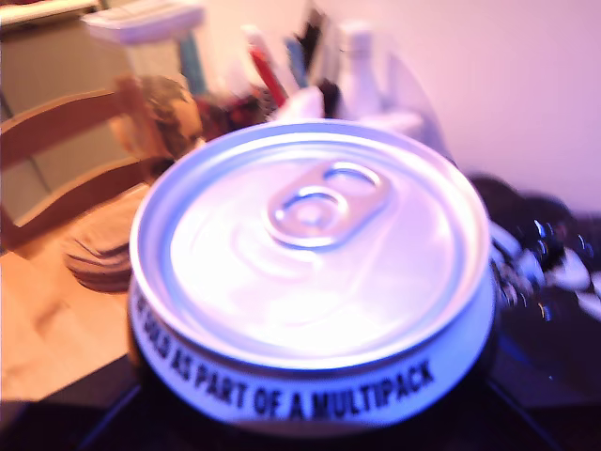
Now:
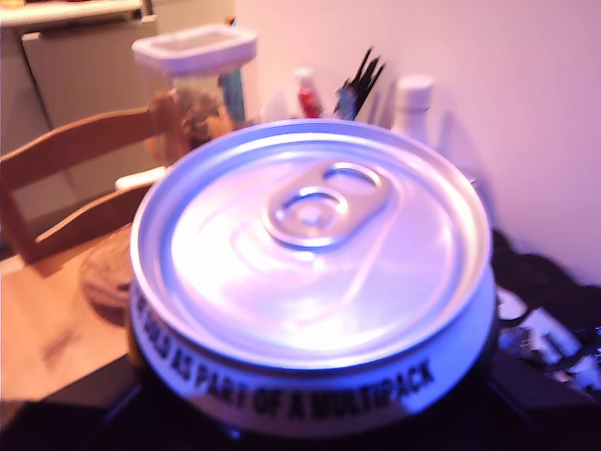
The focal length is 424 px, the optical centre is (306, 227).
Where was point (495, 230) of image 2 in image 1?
hidden
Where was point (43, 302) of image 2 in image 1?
[30, 280]
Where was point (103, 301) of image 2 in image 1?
[88, 269]
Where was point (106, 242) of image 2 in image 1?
[84, 218]
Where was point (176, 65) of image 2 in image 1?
[128, 34]
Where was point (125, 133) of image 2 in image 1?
[89, 115]
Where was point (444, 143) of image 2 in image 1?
[392, 86]
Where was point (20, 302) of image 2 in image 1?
[7, 283]
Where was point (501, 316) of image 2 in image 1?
hidden
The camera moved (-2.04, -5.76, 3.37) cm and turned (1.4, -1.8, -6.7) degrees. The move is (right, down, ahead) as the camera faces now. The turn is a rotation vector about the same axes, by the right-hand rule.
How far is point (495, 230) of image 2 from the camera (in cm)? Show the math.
Match in image 1: hidden, so can't triangulate
Estimated depth ≈ 52.3 cm
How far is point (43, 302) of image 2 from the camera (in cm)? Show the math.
Match in image 1: (30, 280)
Lens distortion: small
Corrected for the turn = (30, 280) rotated by (-1.4, 1.8, 6.7) degrees = (43, 258)
Shift in y = 258 − 302 = -44 px
Pixels from centre = 258 − 227 = 31 px
Depth = (focal length × move down − pixels from centre × move ahead) ÷ shift = (424 × (-5.76) − 31 × 3.37) ÷ (-44) = (-2442.24 − 104.47) ÷ (-44) = -2546.71 ÷ (-44) = 57.9 cm
